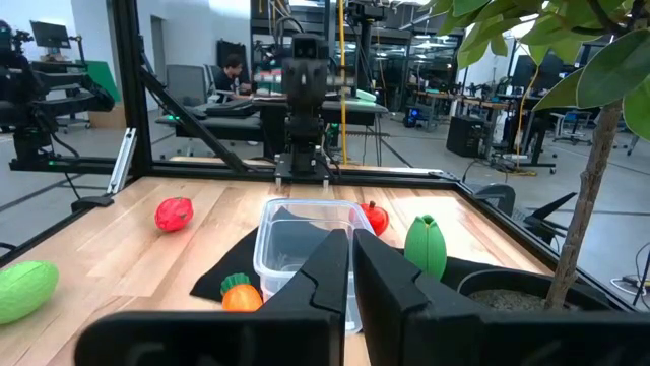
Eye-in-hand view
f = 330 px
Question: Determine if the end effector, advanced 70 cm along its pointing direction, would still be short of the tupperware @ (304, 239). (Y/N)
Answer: N

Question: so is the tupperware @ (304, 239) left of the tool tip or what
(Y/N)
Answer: Y

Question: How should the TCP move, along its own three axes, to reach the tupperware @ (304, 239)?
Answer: 3.6 cm to the left, 16.7 cm down and 29.2 cm forward

